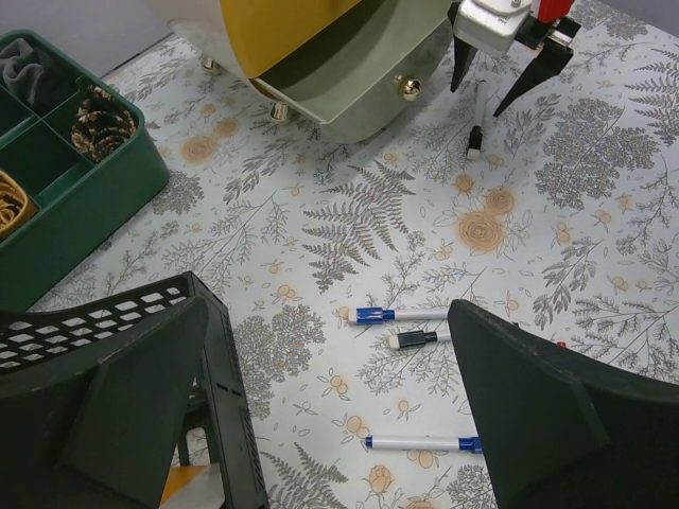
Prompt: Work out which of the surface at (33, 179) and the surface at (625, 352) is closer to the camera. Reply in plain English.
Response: The surface at (625, 352) is the nearer one.

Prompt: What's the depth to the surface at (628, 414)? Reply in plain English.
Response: It's about 60 mm away.

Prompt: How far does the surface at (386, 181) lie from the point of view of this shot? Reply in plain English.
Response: Close to 430 mm.

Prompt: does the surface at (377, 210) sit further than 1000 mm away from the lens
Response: no

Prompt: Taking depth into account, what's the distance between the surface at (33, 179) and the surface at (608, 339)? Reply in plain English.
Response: Roughly 577 mm in a straight line.

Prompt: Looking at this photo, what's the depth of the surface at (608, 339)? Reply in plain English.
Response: Maybe 350 mm.

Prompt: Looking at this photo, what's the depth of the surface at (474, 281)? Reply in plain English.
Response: 379 mm or so.

